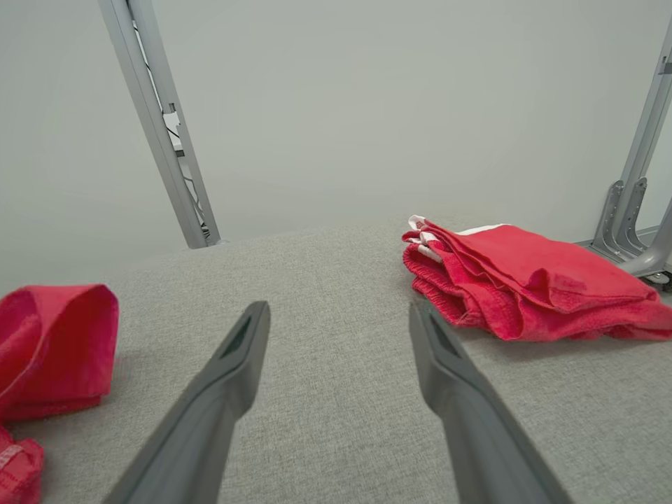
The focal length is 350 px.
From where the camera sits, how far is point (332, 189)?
72.3cm

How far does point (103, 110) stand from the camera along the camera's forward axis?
579mm

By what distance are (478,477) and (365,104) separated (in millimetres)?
680

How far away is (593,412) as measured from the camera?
0.18 m

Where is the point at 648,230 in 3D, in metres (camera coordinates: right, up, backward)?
(0.819, 0.057, -0.892)

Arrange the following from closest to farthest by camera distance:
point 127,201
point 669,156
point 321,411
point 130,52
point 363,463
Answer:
1. point 363,463
2. point 321,411
3. point 130,52
4. point 127,201
5. point 669,156

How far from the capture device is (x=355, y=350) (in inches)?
9.10

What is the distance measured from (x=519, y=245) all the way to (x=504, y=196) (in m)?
0.58

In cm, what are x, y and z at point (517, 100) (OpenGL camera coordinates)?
(36.2, 30.2, -70.9)

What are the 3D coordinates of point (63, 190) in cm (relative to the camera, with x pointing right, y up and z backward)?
(-48.6, 10.9, -61.3)

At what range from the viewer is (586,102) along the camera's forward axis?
0.74 m

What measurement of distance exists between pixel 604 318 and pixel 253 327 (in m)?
0.21

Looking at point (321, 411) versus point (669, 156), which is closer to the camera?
point (321, 411)

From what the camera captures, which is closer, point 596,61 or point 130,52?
point 130,52

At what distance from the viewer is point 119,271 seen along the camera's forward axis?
1.227ft

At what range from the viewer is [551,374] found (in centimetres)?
20.3

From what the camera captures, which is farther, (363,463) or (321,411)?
(321,411)

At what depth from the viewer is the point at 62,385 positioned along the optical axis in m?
0.18

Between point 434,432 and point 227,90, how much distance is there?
0.62 meters

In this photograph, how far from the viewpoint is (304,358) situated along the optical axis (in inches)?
8.91

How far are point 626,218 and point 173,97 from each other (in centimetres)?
104.4

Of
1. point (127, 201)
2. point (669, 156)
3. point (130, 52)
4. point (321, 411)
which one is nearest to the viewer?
point (321, 411)

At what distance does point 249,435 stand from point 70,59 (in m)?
0.65
